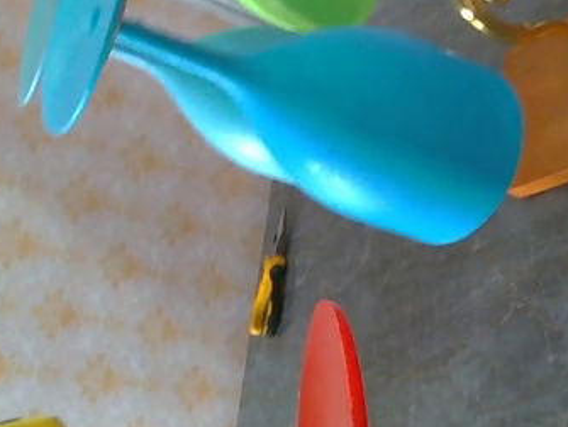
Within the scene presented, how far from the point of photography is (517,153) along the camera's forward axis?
26.3 centimetres

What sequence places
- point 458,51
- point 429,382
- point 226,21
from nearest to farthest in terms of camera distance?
point 429,382 < point 458,51 < point 226,21

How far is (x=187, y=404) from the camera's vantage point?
0.880 meters

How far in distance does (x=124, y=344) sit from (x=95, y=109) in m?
0.299

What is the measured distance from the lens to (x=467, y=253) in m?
0.531

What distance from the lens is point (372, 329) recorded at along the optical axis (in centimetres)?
62.2

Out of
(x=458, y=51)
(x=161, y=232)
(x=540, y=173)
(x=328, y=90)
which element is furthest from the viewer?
(x=161, y=232)

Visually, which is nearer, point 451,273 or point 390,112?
point 390,112

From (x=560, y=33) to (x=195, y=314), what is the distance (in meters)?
0.640

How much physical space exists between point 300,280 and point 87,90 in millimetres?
581

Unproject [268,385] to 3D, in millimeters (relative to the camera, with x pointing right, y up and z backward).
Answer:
(-17, -202, -775)

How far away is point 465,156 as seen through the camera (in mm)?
251

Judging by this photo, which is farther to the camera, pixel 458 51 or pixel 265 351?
pixel 265 351

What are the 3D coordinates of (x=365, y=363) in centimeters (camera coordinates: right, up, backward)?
(7.8, -14.2, -61.7)

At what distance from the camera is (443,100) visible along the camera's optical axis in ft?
0.810

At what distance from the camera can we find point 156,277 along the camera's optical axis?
0.887 m

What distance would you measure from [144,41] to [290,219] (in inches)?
23.55

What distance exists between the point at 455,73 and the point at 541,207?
0.254 m

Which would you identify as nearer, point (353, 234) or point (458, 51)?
point (458, 51)

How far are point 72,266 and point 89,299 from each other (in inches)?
1.73

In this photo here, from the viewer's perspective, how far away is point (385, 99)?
0.789ft

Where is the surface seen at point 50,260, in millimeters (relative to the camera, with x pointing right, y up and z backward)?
(-275, -57, -831)

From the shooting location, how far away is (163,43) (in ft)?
0.771
